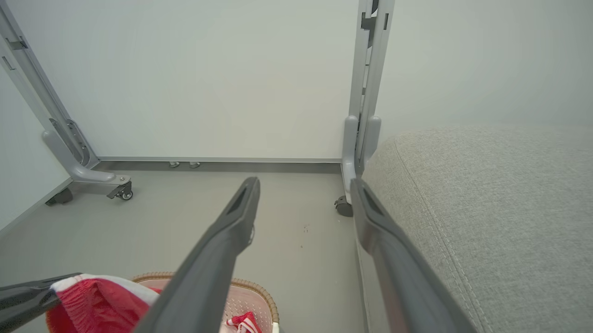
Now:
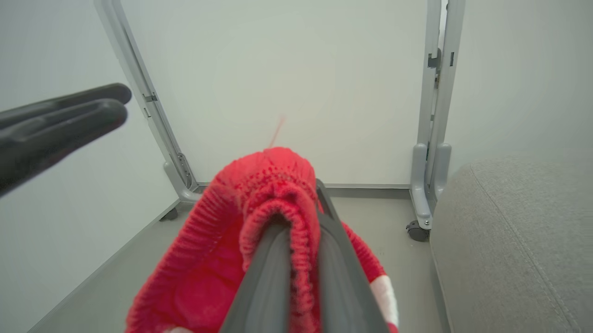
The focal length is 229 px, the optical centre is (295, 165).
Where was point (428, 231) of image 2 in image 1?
[352, 207]
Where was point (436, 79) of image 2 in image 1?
[369, 44]
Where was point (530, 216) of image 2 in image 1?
[449, 196]
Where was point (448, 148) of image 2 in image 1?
[378, 121]
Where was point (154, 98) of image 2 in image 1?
[23, 44]
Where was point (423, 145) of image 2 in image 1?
[354, 117]
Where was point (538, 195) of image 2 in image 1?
[458, 172]
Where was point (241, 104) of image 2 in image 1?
[144, 58]
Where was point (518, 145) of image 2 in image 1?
[441, 120]
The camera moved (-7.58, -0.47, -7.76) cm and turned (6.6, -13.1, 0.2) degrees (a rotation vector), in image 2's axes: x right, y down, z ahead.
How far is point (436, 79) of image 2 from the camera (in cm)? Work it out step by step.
Same point in image 1: (369, 44)
Lens distortion: small
Without the rotation = (369, 44) rotated by (-6.6, 13.1, -0.2) degrees = (426, 65)
Shift in y = 65 − 79 = -14 px
Pixels from centre = 65 − 165 = -100 px
Depth = (focal length × move down − pixels from centre × move ahead) / shift = (229 × (-0.47) − (-100) × (-7.76)) / (-14) = (-107.63 − 776) / (-14) = -883.63 / (-14) = 63.1 cm
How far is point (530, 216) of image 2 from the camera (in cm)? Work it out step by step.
Same point in image 1: (449, 196)
Lens distortion: too large to triangulate
Estimated depth ≈ 28.2 cm
